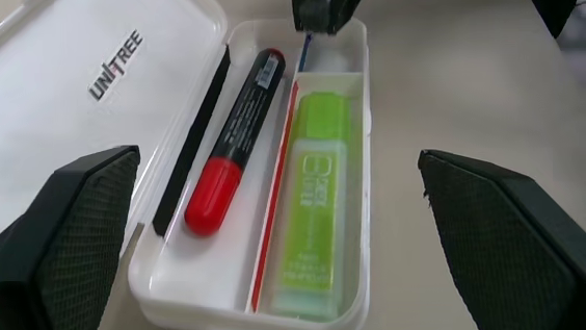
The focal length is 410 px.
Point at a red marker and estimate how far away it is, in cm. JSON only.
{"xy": [217, 185], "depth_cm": 18.3}
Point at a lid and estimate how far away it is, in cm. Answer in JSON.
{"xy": [104, 60], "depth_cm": 18.3}
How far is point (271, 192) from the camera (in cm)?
18.4
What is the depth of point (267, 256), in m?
0.165
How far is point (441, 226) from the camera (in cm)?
9.1
